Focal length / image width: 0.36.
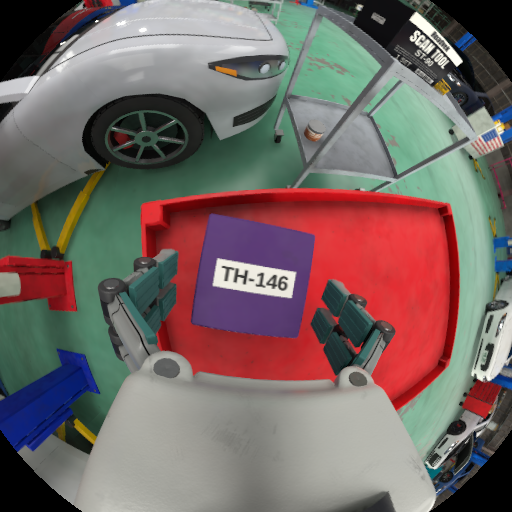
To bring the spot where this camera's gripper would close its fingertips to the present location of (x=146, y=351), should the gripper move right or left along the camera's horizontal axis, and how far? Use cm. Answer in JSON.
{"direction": "left", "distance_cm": 3.3}

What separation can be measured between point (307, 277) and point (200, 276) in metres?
0.081

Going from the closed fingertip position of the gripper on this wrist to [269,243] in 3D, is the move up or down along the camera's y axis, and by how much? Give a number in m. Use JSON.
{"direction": "up", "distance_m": 0.039}

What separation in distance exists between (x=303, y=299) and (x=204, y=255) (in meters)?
0.082

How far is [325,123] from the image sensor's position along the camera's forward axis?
823 mm

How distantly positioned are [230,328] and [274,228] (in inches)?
3.23

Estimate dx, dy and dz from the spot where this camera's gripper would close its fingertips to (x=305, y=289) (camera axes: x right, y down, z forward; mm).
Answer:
(43, -3, -6)

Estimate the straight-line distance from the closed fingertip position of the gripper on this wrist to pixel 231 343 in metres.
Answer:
0.100

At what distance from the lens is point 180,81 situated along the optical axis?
18.00 inches

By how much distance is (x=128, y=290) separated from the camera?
80mm

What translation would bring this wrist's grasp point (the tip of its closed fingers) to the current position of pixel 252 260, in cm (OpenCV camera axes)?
(0.2, -2.6, -1.0)

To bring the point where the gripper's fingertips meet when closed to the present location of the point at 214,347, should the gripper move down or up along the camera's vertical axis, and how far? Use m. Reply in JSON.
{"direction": "down", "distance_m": 0.081}

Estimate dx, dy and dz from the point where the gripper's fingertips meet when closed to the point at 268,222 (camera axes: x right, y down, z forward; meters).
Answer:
(0.019, -0.070, 0.076)

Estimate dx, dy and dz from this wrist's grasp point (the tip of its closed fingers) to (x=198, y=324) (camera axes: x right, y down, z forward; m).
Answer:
(-0.038, 0.021, -0.018)

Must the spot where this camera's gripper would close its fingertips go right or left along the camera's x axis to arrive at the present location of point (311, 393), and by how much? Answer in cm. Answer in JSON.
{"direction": "right", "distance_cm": 2.0}

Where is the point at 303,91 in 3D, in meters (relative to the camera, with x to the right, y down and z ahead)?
(0.479, -1.659, 1.318)

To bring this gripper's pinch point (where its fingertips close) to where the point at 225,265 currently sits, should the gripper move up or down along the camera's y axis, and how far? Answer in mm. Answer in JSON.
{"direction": "up", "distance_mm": 23}

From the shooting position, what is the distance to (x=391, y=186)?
135.7cm

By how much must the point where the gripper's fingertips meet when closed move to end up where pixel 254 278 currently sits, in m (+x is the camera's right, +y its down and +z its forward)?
(0.003, -0.013, -0.011)

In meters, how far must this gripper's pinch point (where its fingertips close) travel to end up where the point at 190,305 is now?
0.097
